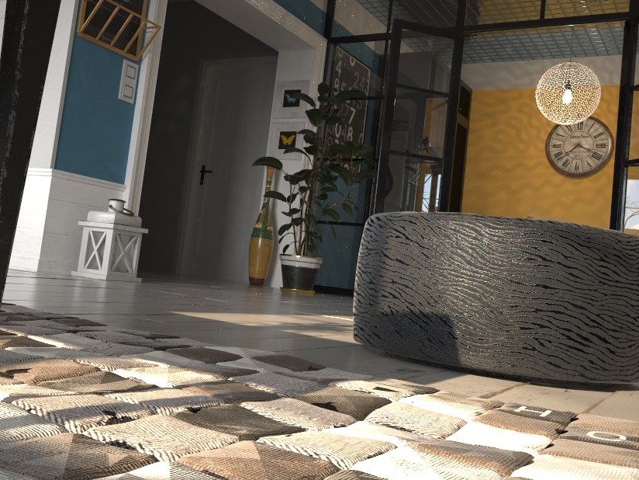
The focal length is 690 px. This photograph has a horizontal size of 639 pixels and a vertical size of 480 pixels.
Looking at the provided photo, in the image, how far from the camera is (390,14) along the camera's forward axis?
6.10 meters

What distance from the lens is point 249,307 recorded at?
2.93 metres

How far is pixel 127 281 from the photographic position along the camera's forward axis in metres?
4.07

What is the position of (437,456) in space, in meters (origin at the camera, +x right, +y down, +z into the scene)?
(0.11, 0.20, 0.64)

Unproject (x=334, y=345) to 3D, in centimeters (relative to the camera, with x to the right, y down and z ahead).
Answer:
(4, 26, 174)

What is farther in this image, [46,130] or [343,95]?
[343,95]

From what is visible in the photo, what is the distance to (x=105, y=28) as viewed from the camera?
409cm

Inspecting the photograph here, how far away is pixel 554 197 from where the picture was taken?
7.84 meters

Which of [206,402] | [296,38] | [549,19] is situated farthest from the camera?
[296,38]

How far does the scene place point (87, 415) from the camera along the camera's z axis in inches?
25.0

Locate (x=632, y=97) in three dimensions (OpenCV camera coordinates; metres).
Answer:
(2.28, -1.04, 4.96)

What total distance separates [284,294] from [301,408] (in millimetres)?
4040

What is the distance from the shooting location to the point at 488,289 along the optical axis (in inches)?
55.3

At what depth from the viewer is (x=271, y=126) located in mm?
6454

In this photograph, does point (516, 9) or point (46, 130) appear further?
point (516, 9)

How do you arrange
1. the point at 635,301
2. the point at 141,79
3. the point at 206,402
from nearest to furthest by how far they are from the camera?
1. the point at 206,402
2. the point at 635,301
3. the point at 141,79

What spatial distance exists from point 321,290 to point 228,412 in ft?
17.9

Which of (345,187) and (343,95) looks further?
(345,187)

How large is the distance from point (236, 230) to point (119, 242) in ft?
9.90

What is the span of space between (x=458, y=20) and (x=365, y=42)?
885mm

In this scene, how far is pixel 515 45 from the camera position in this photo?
7678 millimetres

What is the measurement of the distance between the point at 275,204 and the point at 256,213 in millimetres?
587

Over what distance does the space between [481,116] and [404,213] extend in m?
7.18
